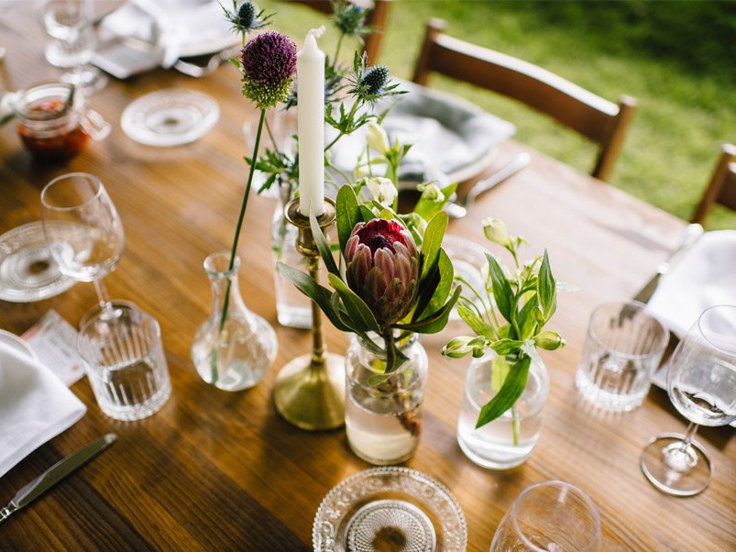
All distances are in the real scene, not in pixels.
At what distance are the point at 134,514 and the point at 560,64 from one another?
2.67 metres

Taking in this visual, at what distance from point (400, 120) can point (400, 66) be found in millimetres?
1744

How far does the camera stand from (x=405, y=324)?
71cm

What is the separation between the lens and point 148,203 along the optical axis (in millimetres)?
1259

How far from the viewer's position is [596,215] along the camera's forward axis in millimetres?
1245

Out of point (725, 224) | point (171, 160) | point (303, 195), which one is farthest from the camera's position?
point (725, 224)

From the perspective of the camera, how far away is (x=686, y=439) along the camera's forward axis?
882mm

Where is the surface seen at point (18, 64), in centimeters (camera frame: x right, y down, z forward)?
(-76, -46, 157)

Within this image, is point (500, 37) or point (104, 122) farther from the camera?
point (500, 37)

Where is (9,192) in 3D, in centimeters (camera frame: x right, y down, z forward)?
(-64, -15, 128)

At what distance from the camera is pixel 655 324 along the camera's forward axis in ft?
3.28

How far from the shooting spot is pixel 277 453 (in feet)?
2.93

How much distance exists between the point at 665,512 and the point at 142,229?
893 millimetres

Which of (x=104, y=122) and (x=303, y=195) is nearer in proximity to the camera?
(x=303, y=195)

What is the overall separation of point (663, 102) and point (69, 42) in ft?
7.31

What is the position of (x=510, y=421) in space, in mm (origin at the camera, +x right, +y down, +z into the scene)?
(168, 172, 842)

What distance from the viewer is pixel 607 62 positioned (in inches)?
118

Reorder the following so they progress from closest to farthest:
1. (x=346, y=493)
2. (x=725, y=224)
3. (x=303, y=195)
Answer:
(x=303, y=195)
(x=346, y=493)
(x=725, y=224)

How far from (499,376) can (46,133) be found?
946mm

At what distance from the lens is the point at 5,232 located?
3.95 ft

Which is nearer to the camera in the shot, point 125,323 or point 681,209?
point 125,323

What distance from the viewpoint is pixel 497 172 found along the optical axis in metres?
1.31

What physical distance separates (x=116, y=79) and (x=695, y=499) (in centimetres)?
134
